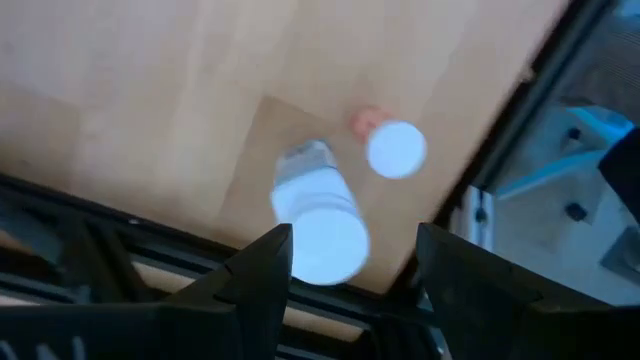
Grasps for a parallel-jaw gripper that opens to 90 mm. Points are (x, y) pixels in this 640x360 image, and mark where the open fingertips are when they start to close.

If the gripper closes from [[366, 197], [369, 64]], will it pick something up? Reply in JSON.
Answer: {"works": false, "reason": "blocked"}

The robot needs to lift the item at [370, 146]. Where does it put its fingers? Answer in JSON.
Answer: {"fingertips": [[344, 73], [428, 176]]}

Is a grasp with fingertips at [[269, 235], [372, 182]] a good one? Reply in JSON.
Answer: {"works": true}

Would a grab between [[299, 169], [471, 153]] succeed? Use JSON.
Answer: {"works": false, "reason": "finger_hits_object"}

